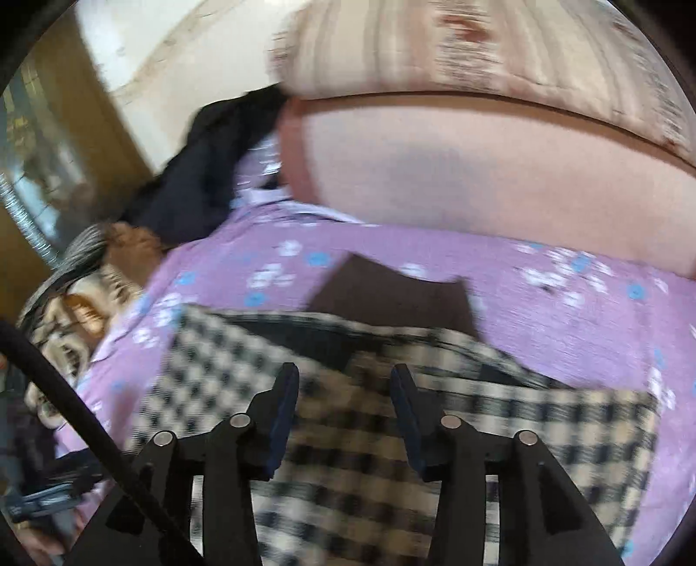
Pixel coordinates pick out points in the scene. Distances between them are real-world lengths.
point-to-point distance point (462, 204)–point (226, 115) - 57.9 centimeters
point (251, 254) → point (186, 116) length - 74.1 centimeters
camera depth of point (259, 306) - 32.8 centimeters
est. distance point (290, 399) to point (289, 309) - 22.5 centimeters
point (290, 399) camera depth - 9.4 centimeters
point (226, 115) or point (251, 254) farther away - point (226, 115)
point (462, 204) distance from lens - 31.4 centimeters
